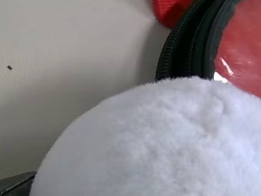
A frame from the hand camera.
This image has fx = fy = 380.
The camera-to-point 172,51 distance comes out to 0.152 meters.
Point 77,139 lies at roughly 0.079 meters from the camera.
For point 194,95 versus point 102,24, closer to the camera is point 194,95.
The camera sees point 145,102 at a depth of 0.083 meters.
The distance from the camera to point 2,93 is 0.132 meters.
